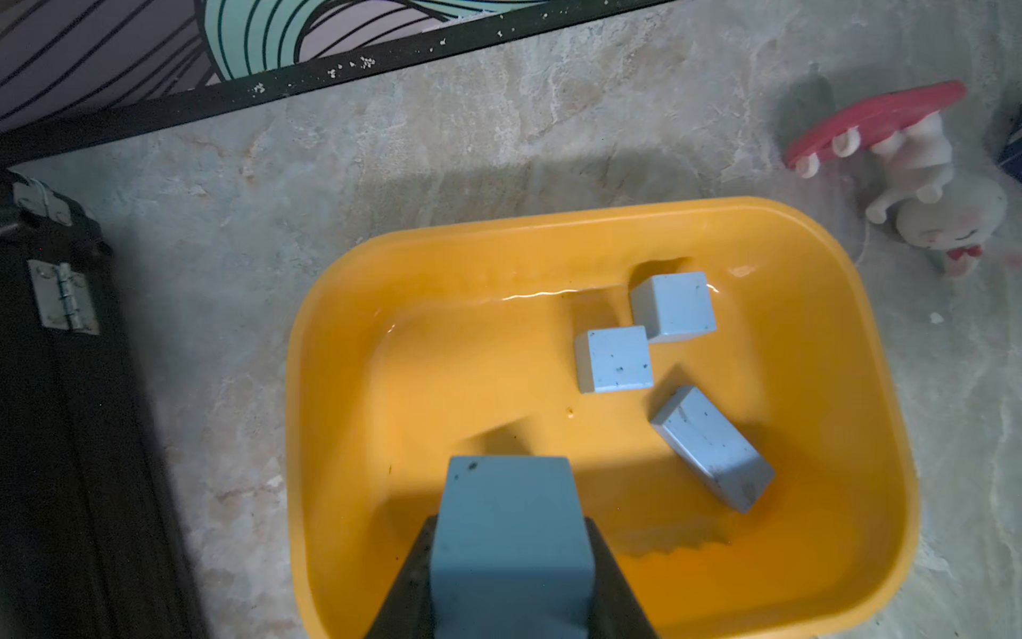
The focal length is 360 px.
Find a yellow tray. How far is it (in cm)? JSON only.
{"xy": [438, 325], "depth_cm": 20.6}
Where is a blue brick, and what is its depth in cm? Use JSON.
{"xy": [612, 351], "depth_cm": 17.8}
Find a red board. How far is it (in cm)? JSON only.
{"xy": [889, 112], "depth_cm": 19.0}
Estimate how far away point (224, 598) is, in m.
0.184
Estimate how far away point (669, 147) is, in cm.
23.7
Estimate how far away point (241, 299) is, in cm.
20.9
